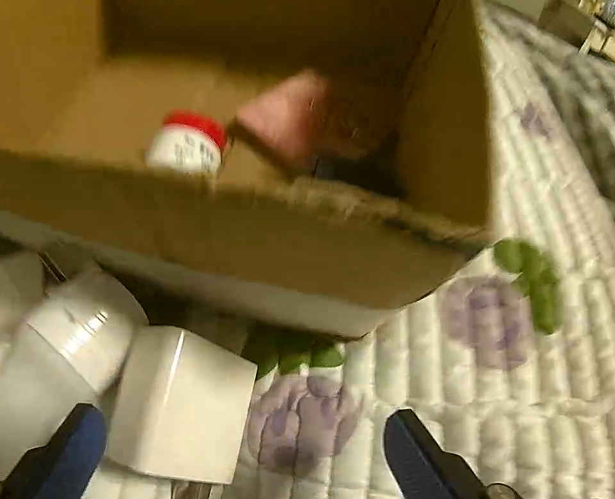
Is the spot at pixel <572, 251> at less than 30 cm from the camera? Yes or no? yes
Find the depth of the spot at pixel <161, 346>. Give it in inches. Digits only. 4.7
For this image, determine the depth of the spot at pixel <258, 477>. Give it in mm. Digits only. 135
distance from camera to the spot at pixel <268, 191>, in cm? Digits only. 8.0
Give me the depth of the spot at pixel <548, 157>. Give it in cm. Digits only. 21.2
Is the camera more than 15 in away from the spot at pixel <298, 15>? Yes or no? no
